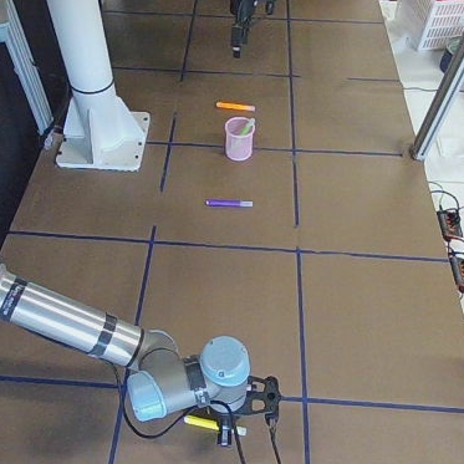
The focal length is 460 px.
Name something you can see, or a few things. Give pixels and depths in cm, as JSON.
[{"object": "aluminium frame post", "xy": [453, 90], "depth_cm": 123.2}, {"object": "purple highlighter pen", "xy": [220, 203], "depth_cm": 133.1}, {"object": "white red plastic basket", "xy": [434, 8], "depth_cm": 181.4}, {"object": "orange highlighter pen", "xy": [225, 105], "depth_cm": 158.7}, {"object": "orange black connector module", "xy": [449, 220], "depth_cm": 138.5}]
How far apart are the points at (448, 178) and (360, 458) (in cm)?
103.2
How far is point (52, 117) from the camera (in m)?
1.409
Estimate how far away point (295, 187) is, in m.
1.373
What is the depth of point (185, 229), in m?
1.274
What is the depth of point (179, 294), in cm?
116.0
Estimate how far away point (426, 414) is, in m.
0.987
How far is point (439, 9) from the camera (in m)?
1.818
